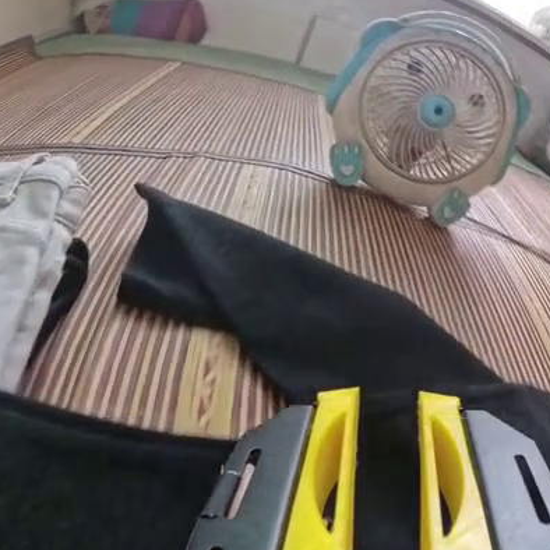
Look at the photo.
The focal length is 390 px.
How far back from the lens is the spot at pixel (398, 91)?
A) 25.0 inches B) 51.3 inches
A
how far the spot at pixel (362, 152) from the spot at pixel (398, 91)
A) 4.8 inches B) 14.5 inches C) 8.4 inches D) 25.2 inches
A
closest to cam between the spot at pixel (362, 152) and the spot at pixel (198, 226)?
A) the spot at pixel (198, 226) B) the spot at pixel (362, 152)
A
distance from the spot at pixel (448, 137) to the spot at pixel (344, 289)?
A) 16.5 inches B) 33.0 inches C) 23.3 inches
A
